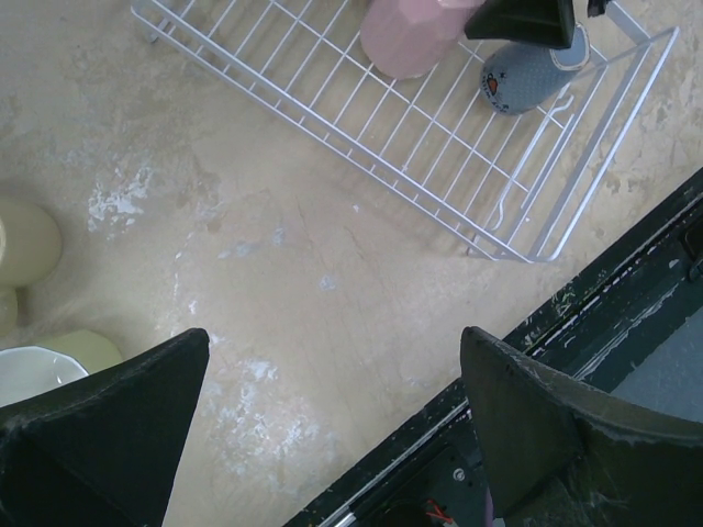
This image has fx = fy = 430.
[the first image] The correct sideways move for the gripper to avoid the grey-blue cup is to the left.
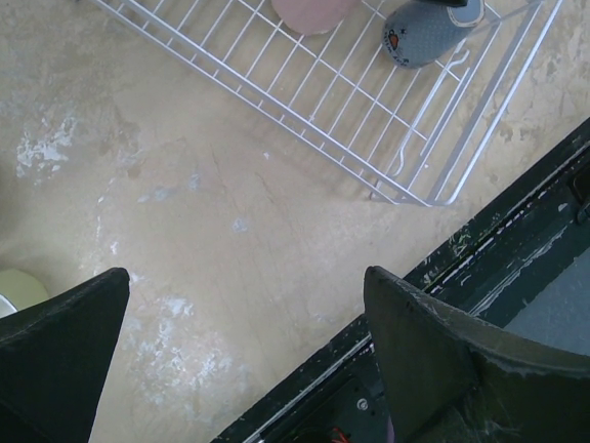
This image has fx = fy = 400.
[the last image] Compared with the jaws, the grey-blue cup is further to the right in the image.
